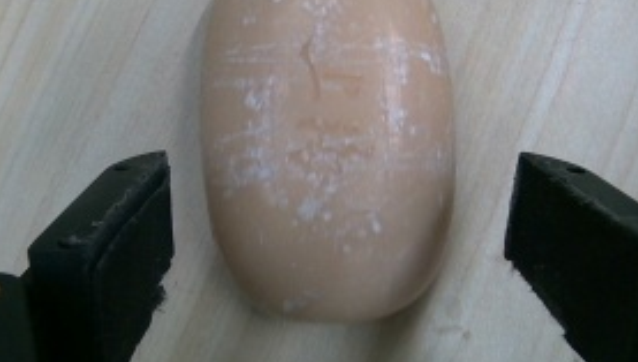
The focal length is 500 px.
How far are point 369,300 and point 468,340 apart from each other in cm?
3.9

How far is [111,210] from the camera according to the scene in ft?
0.238

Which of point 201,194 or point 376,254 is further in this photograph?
point 201,194

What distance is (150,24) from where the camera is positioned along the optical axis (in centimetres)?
13.2

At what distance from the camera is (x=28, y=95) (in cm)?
13.0

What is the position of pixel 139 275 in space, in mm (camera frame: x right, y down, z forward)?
(-29, 15, 80)

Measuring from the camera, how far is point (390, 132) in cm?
10.5

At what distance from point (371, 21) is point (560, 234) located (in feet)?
0.184

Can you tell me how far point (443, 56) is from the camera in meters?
0.114

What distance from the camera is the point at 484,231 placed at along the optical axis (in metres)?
0.133

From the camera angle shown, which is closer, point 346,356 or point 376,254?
point 376,254

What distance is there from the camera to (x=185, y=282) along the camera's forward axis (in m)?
0.130

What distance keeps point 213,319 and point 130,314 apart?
0.055 meters

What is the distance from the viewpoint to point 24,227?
12.9 centimetres

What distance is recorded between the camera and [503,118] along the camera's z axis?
0.134 meters

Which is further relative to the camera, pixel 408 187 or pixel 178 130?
pixel 178 130

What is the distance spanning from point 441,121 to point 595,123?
0.053 m

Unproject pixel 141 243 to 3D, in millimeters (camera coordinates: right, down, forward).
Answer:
(-29, 10, 80)

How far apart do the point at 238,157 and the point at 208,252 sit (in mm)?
35

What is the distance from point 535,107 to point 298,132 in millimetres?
69

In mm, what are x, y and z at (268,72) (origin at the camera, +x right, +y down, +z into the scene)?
(-11, -23, 106)
